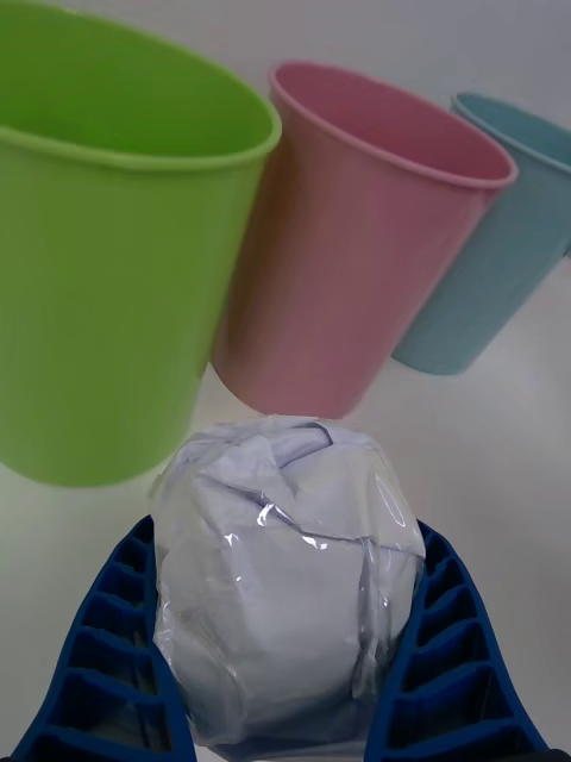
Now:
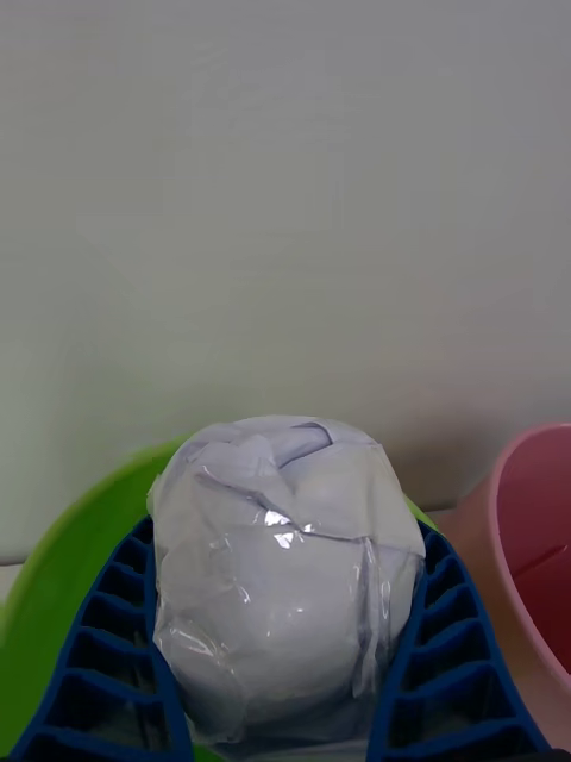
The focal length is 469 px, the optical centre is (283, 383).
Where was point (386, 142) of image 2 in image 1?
out of view
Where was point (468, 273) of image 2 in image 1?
out of view
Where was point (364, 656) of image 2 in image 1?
moved
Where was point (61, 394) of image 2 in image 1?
out of view
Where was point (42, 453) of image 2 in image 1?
out of view
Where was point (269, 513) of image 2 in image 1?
moved
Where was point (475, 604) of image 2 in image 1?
on the gripper
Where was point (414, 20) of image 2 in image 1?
out of view
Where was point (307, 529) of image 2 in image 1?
moved
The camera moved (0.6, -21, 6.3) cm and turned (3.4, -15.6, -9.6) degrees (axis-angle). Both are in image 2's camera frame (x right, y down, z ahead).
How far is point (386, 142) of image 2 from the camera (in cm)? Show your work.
In image 1: out of view, so can't triangulate
Depth ~ 18.4 cm
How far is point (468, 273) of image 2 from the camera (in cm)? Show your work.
In image 1: out of view, so can't triangulate
Depth ~ 24.0 cm
